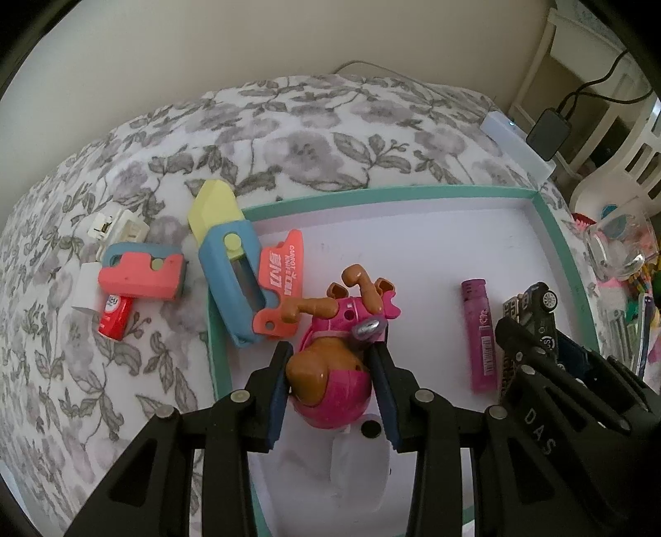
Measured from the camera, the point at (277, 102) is twenty-six centimetres away.
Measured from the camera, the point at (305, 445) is thirteen centimetres away.
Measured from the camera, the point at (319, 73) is thirty-one centimetres away.
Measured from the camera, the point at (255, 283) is fourteen centimetres away.
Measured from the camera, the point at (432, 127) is twenty-four centimetres away.
